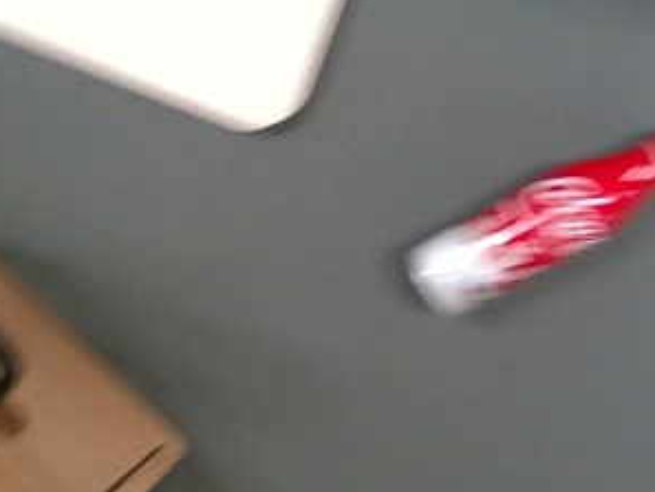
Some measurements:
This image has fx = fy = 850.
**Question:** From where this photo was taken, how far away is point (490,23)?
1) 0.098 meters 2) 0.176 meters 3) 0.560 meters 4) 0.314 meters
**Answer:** 3) 0.560 meters

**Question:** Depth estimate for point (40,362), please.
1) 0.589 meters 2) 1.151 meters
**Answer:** 1) 0.589 meters

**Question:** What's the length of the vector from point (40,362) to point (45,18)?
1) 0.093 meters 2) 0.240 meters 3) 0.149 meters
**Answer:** 2) 0.240 meters

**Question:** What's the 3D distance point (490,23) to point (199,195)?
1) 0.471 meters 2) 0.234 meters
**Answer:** 2) 0.234 meters

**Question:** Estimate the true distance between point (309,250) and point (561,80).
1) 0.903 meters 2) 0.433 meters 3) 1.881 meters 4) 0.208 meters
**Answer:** 4) 0.208 meters

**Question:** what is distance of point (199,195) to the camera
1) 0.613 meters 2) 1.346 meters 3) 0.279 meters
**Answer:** 1) 0.613 meters

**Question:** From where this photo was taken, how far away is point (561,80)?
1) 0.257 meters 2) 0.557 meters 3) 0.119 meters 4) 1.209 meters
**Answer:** 2) 0.557 meters

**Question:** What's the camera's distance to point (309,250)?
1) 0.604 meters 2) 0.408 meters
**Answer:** 1) 0.604 meters

